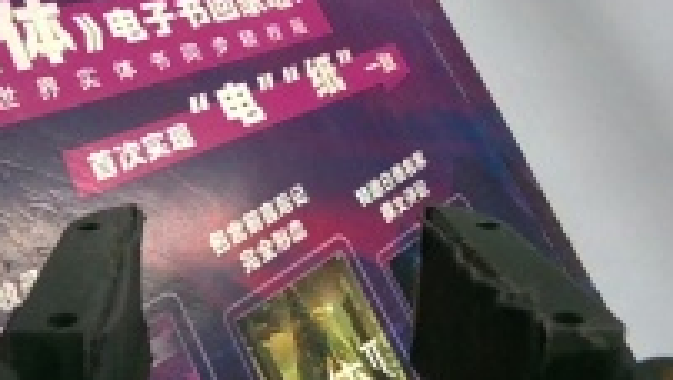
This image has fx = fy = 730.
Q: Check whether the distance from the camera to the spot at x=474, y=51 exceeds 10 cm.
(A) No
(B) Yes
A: B
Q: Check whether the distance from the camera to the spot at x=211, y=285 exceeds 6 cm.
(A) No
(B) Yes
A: B
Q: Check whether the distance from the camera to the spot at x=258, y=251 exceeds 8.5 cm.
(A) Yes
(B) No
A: A
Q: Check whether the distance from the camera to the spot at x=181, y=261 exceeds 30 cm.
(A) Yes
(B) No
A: B
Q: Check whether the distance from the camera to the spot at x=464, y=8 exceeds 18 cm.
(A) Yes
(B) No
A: A
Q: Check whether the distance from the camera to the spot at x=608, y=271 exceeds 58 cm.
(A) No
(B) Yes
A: A
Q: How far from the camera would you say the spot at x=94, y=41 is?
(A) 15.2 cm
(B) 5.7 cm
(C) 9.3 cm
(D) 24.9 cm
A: A
